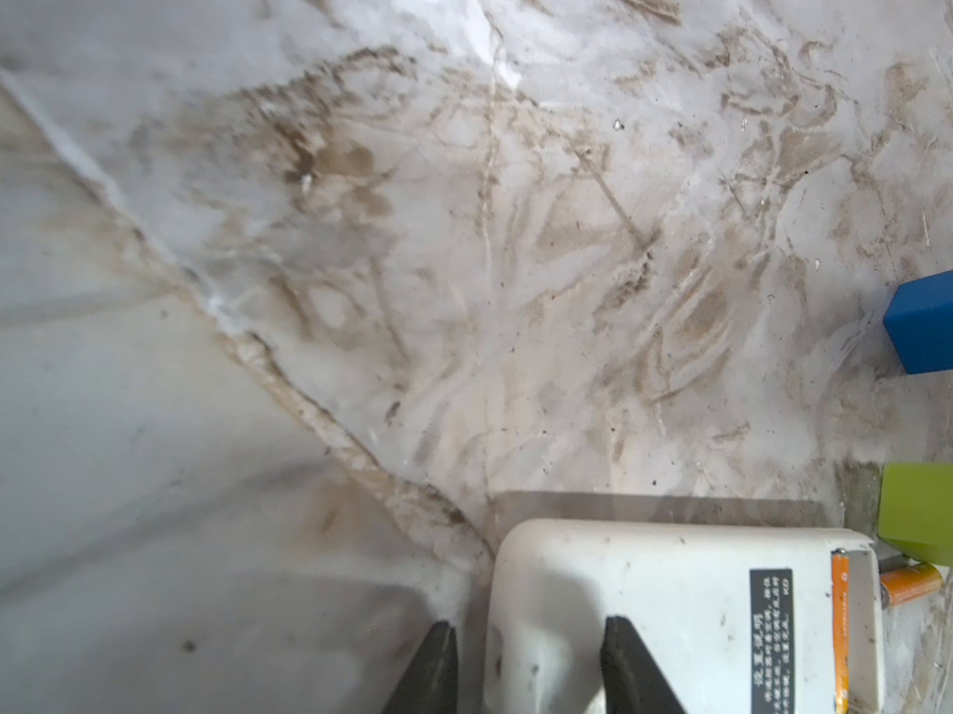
Imagine arms parked at each side of the frame. Which arm, left or right, would need to stretch less to reach the green cube at <945, 511>?
(A) right
(B) left
(A)

If you cut the picture in two and binned the half without the orange battery at <838, 557>, which half, left or right, did you bin?
(A) right
(B) left
(B)

If the camera wanted to lean toward the orange battery at <838, 557>, which way would it lean, right or left?
(A) left
(B) right
(B)

